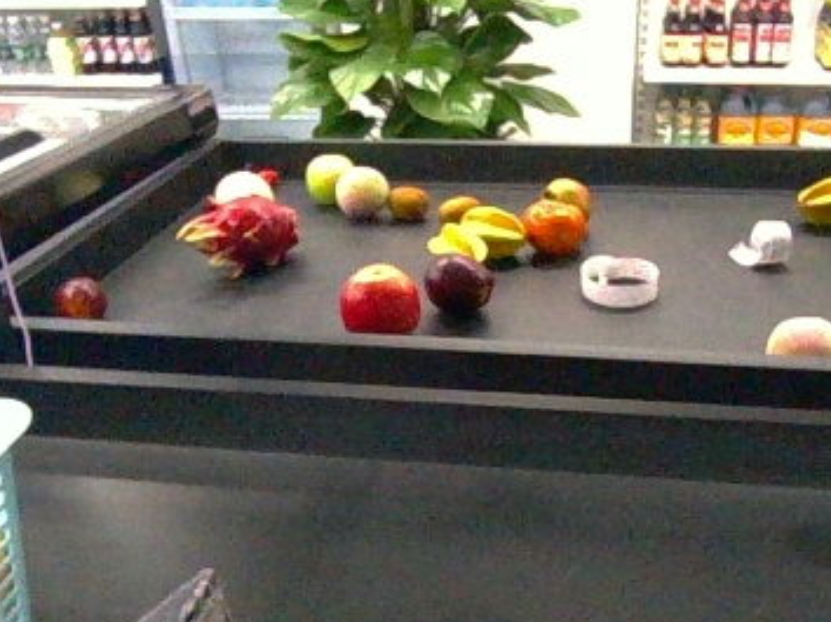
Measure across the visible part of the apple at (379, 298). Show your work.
Real size ≈ 8.9 cm
Edge pixels: (341, 298), (419, 298)
Size in pixels = 419 - 341 = 78 px
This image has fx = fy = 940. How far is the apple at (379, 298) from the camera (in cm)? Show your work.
Distance = focal length · real size / size in pixels = 940 · 8.9 / 78 = 107.3 cm
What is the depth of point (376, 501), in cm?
83.0
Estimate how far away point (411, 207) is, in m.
1.401
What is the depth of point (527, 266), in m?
1.257
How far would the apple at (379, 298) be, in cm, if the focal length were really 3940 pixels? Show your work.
Distance = focal length · real size / size in pixels = 3940 · 8.9 / 78 = 449.6 cm
